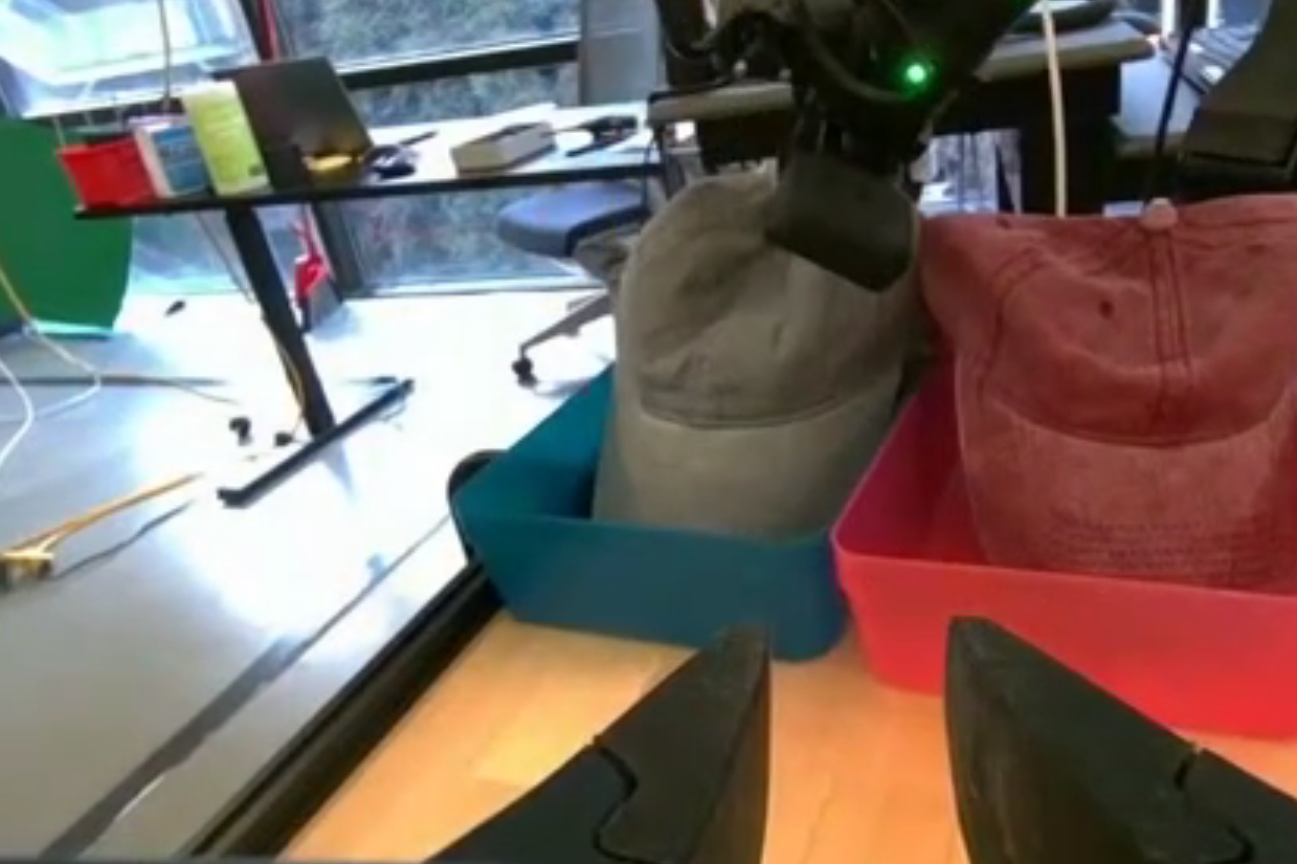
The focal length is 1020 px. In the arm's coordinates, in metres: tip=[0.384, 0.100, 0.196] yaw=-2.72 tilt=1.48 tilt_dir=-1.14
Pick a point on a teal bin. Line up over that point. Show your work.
Teal bin: pixel (651, 560)
Going straight down, the gripper lands: below the picture
Error right in the picture ~ -0.070 m
Error up in the picture ~ 0.289 m
Picture right, in the arm's axes = (cos(yaw), sin(yaw)) = (cos(-2.72), sin(-2.72)) = (-0.912, -0.409)
Picture up, in the arm's axes = (-sin(yaw), cos(yaw)) = (0.409, -0.912)
Move = error right * picture right + error up * picture up = -0.070 * (-0.912, -0.409) + 0.289 * (0.409, -0.912) = (0.182, -0.235) m
Goal = tip + move = (0.384, 0.100) + (0.182, -0.235) = (0.566, -0.135) m
Length of the move = sqrt(0.182**2 + (-0.235)**2) = 0.297 m
Lined up before the move (within 0.02 m)? 0.297 >= 0.02, so no
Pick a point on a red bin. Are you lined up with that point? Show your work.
Red bin: pixel (1119, 626)
Going straight down, the gripper lands: below the picture
Error right in the picture ~ 0.101 m
Error up in the picture ~ 0.209 m
Picture right, in the arm's axes = (cos(yaw), sin(yaw)) = (cos(-2.72), sin(-2.72)) = (-0.912, -0.409)
Picture up, in the arm's axes = (-sin(yaw), cos(yaw)) = (0.409, -0.912)
Move = error right * picture right + error up * picture up = 0.101 * (-0.912, -0.409) + 0.209 * (0.409, -0.912) = (-0.007, -0.232) m
Goal = tip + move = (0.384, 0.100) + (-0.007, -0.232) = (0.377, -0.132) m
Length of the move = sqrt((-0.007)**2 + (-0.232)**2) = 0.232 m
Lined up (within 0.02 m)? 0.232 >= 0.02, so no
